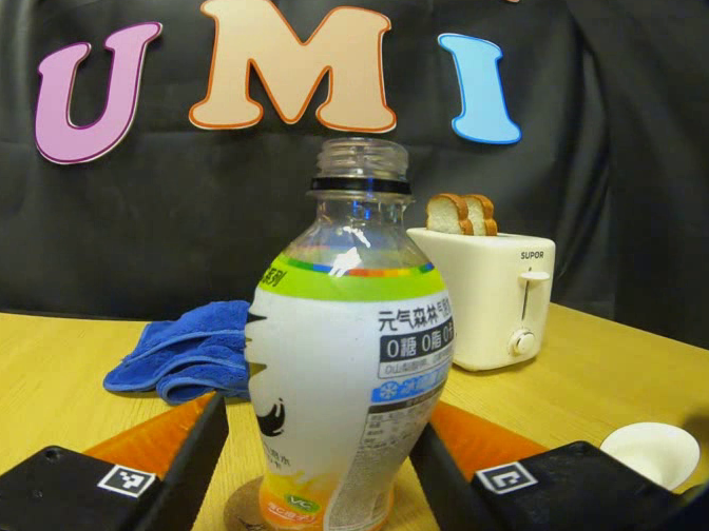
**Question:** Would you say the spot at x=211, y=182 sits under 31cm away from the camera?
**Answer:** No.

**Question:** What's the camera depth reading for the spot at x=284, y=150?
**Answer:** About 55.6cm.

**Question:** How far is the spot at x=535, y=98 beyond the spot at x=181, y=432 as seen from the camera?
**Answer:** About 55.2cm.

